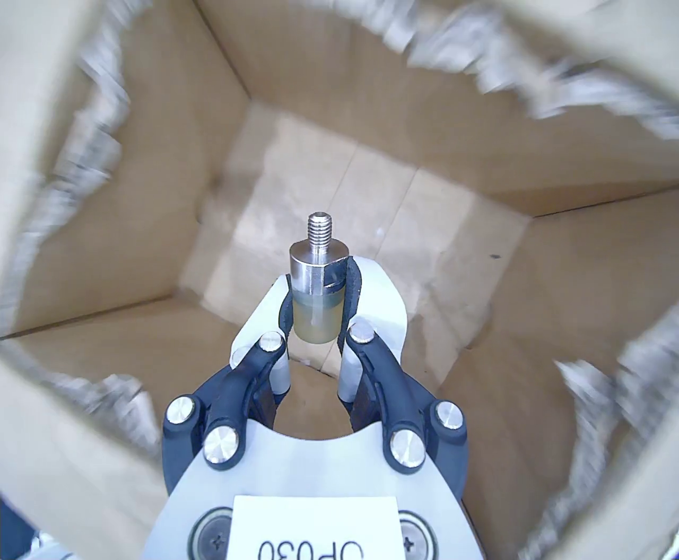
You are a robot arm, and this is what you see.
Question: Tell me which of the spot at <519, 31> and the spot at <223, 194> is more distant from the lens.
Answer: The spot at <223, 194>

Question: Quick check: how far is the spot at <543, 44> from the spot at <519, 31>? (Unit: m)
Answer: 0.027 m

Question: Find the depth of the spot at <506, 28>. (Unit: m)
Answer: 0.217 m

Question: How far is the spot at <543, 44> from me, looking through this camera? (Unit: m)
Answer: 0.214 m

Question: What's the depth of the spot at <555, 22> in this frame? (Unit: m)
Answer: 0.209 m

